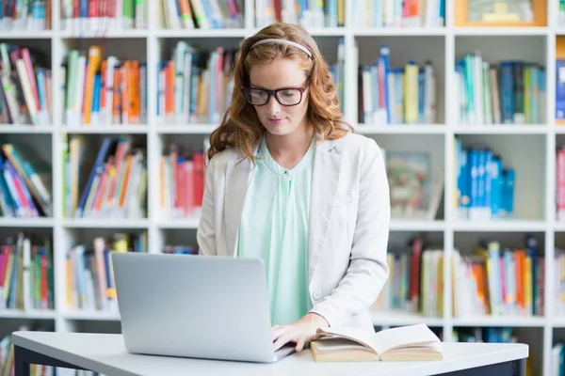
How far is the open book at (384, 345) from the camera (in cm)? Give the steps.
Edges: (310, 345), (440, 341)
Physical size ≈ 23.7 cm
Size in the image = √((440 − 310)² + (345 − 341)²) = 130 px
Focal length ≈ 1140 px
Distance = focal length × physical size ÷ size in the image = 1140 × 23.7 ÷ 130 = 207.8 cm
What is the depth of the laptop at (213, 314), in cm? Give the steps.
Edges: (122, 334), (292, 345)
Physical size ≈ 30.2 cm
Size in the image = √((292 − 122)² + (345 − 334)²) = 170 px
Distance = focal length × physical size ÷ size in the image = 1140 × 30.2 ÷ 170 = 202.5 cm
